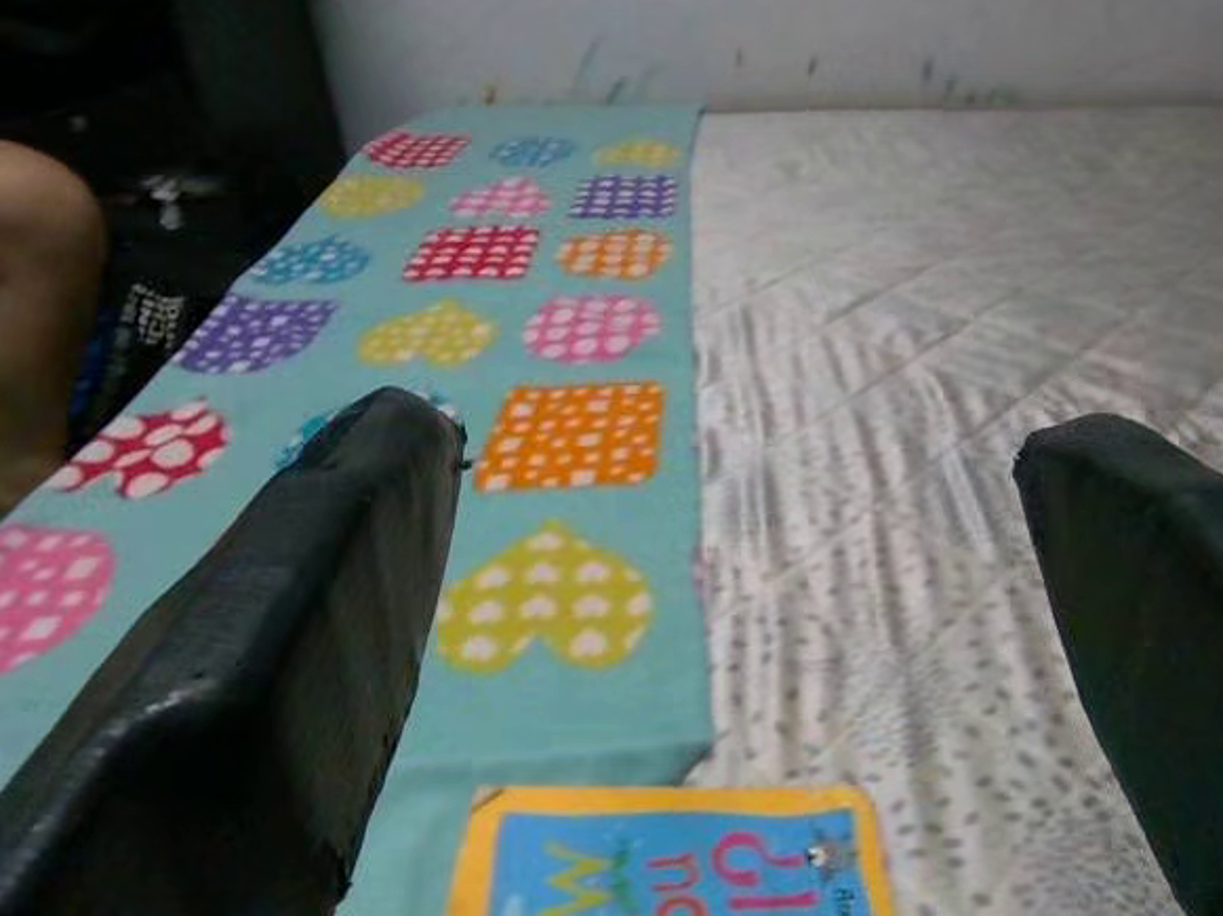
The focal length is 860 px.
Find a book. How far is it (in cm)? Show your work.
Position in the image: (550, 851)
Endpoints: (459, 851), (880, 851)
Apparent size = 880 - 459 = 421 px
Real size ~ 18.9 cm
Depth = focal length * real size / apparent size = 860 * 18.9 / 421 = 38.6 cm
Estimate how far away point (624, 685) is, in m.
0.469
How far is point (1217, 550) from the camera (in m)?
0.069
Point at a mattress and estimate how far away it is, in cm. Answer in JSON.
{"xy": [933, 285], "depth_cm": 86.6}
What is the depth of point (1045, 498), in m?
0.098
